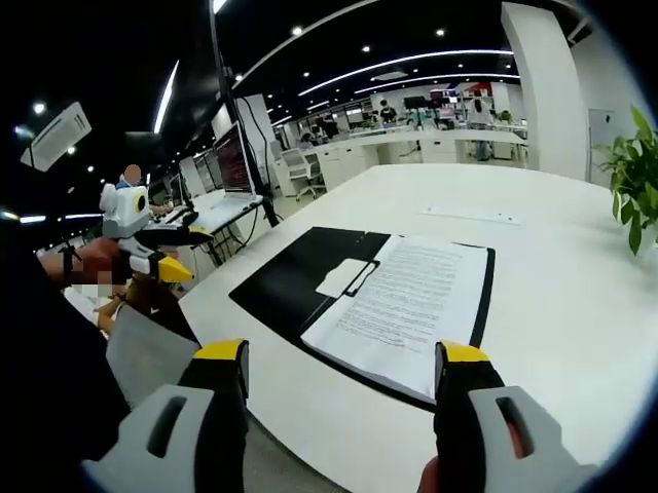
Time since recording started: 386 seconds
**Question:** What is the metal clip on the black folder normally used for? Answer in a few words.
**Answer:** holding papers in place

**Question:** what's the real distance the folder at pixel x=297, y=271 to the surface at x=220, y=300
In cm, please. A rough figure will do.
**Answer:** Best guess: 20 centimetres.

**Question:** Say the depth of the surface at x=266, y=370. In cm, please. A rough figure will do.
**Answer:** About 27 centimetres from the camera.

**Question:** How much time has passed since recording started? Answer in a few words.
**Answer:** 386 seconds

**Question:** For this photo, is the folder at pixel x=297, y=271 or the surface at x=277, y=144 closer to the camera?
**Answer:** The folder at pixel x=297, y=271 is nearer the lens.

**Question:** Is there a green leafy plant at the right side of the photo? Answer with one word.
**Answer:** Yes

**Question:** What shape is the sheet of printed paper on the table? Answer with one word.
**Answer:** Rectangular

